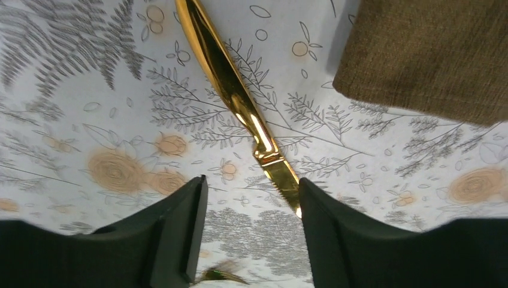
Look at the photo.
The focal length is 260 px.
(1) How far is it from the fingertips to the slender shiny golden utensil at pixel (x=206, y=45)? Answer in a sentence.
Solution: Measured from the fingertips, the slender shiny golden utensil at pixel (x=206, y=45) is 7.7 centimetres away.
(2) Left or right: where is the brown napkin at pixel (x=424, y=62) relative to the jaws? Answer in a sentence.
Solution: Compared with the jaws, the brown napkin at pixel (x=424, y=62) is off to the right.
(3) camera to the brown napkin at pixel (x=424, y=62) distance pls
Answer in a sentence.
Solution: The camera is separated from the brown napkin at pixel (x=424, y=62) by 11.8 centimetres.
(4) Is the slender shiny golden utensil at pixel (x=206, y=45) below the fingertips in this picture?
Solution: No.
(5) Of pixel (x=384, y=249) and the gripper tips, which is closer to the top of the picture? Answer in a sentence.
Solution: The gripper tips are nearer the top of the picture than pixel (x=384, y=249).
